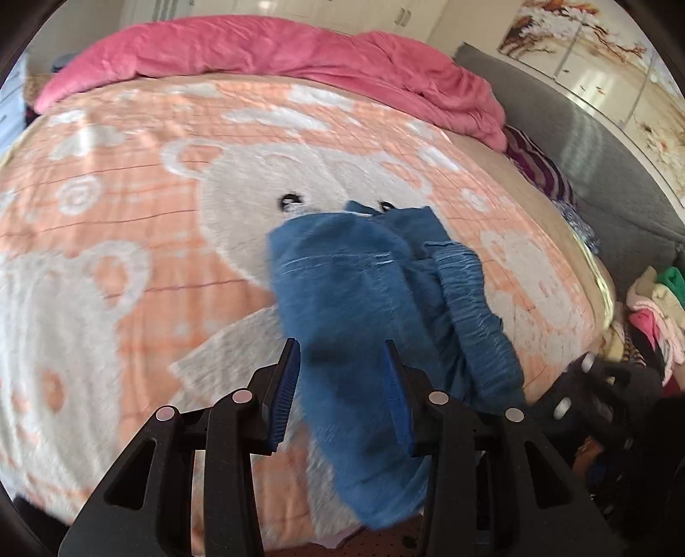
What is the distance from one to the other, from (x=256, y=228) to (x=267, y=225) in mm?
11

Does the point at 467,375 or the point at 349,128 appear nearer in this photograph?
the point at 467,375

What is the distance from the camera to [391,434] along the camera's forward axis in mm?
112

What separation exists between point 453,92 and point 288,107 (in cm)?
67.2

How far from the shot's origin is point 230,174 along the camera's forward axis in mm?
240

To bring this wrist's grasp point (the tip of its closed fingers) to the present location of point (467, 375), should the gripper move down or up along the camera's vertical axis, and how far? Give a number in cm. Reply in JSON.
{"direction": "down", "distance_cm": 2.0}

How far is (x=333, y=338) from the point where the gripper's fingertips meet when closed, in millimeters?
8

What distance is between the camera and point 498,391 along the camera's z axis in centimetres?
12.3

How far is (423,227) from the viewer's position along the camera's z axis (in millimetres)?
241

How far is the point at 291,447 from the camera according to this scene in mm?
127

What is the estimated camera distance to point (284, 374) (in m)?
0.091

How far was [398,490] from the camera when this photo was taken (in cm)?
9.8

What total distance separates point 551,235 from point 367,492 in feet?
2.384

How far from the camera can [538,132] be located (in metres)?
1.009

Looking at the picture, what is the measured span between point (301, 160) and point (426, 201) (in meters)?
0.177

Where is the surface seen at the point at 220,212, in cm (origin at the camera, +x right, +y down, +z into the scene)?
(-10.4, -6.1, 20.6)

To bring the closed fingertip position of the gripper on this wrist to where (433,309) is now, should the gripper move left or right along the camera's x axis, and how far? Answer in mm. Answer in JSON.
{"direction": "right", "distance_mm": 57}

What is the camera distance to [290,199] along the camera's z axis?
24.8 cm

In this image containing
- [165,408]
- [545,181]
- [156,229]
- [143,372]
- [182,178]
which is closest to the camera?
[165,408]

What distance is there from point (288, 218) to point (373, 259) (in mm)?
109

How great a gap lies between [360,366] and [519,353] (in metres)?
0.211

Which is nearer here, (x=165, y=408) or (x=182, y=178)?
(x=165, y=408)

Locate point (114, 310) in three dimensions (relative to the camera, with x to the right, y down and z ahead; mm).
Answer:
(-150, 19, 126)

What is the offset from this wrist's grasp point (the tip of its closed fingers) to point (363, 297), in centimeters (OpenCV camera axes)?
(1.3, -2.7, 1.5)

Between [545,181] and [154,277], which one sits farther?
[545,181]

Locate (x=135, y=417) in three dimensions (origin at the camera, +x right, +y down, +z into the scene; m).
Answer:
(-0.116, 0.077, 0.101)

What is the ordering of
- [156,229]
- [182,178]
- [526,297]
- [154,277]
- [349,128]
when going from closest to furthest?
[154,277] < [156,229] < [182,178] < [526,297] < [349,128]
